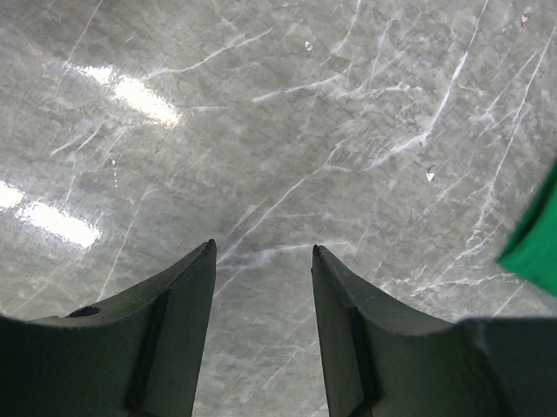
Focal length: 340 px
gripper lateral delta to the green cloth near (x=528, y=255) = 0.31 m to the right
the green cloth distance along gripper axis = 0.14 m
